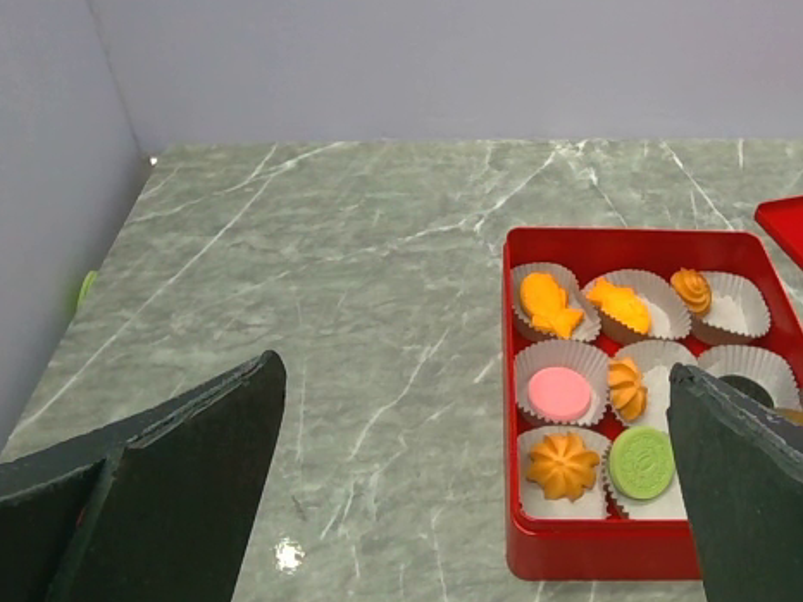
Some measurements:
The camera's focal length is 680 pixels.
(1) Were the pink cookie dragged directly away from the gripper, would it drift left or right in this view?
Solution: right
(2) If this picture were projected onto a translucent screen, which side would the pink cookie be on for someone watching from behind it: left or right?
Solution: left
